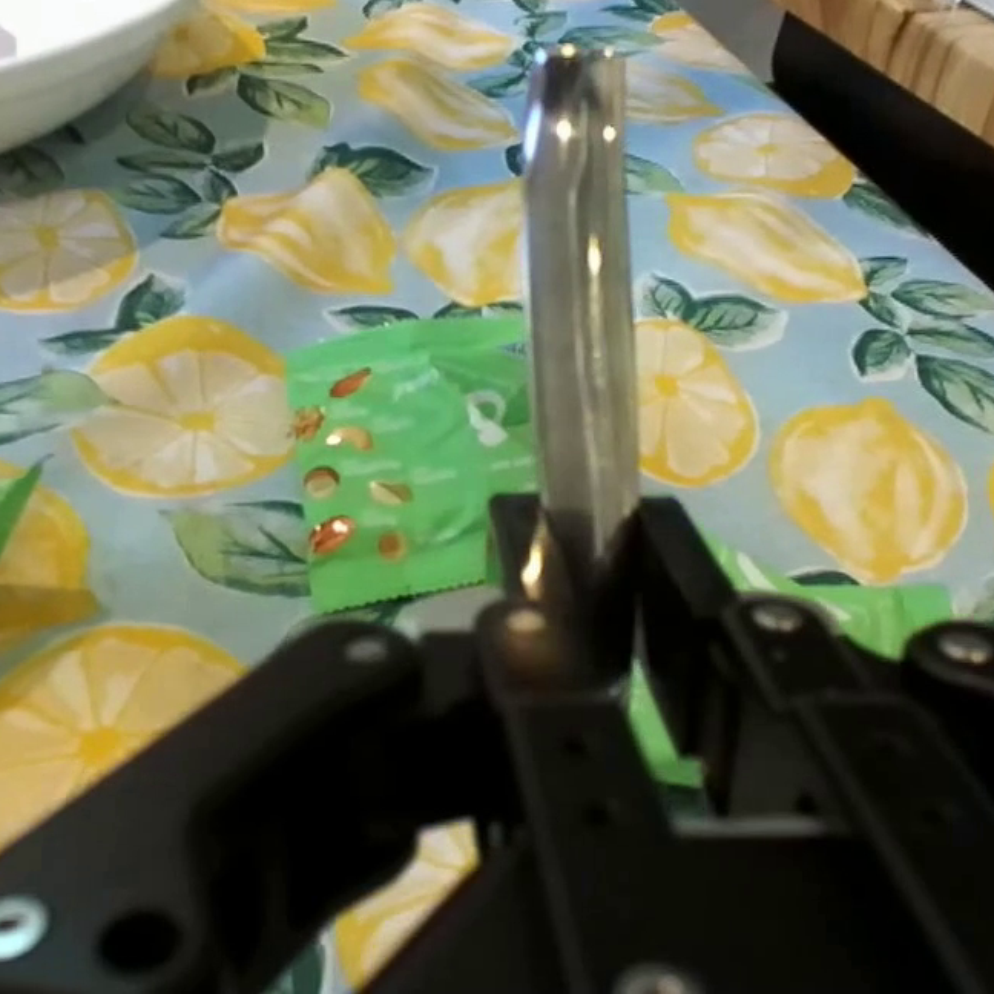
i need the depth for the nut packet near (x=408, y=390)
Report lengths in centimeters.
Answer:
34 cm
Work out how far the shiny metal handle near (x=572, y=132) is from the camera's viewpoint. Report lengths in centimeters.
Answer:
16 cm
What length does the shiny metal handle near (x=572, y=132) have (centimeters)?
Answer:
8 cm
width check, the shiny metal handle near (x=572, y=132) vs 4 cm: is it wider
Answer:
No
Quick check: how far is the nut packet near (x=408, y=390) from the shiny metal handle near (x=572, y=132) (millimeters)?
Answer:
187 mm
